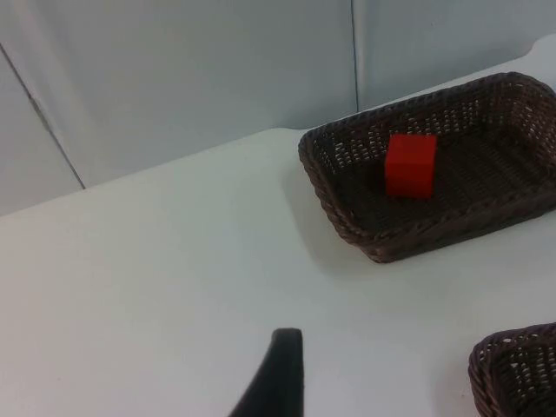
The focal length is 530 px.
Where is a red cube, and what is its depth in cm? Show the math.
Location: (410, 164)
Edges: (407, 196), (412, 135)
Apparent size = sqrt((412 - 407)^2 + (196 - 135)^2) = 61 px
True size ≈ 6.7 cm
Depth = focal length * true size / apparent size = 530 * 6.7 / 61 = 58.2 cm
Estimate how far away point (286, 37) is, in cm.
65.7
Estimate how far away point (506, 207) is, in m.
0.502
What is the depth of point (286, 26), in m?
0.647
